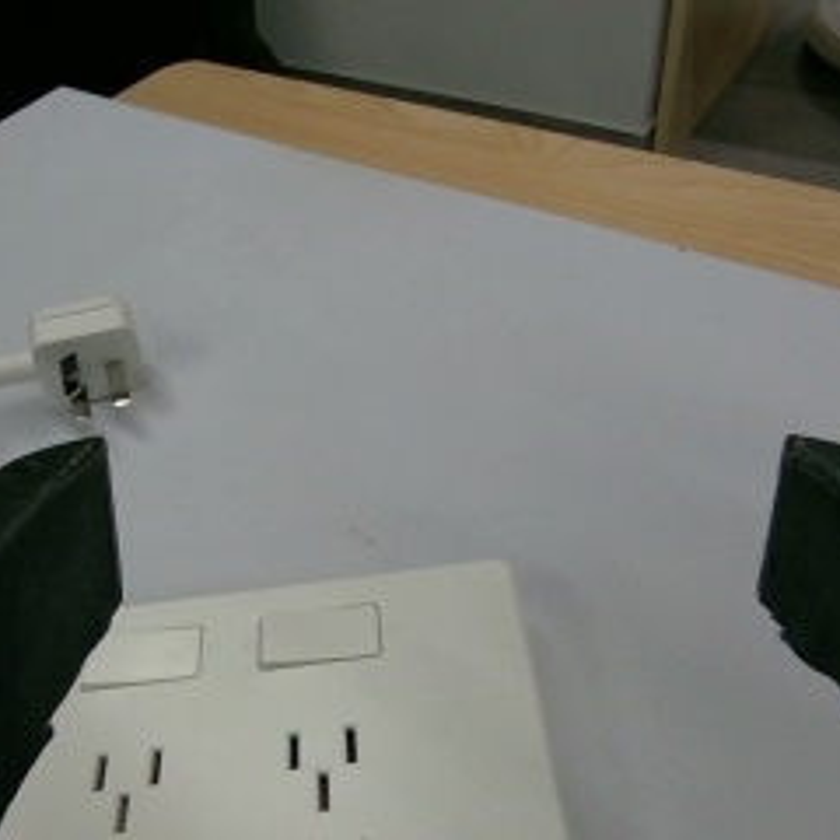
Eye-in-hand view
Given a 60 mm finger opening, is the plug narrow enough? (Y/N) Y
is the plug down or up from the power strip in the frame up
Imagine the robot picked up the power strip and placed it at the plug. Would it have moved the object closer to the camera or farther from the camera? farther
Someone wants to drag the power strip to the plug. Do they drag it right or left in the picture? left
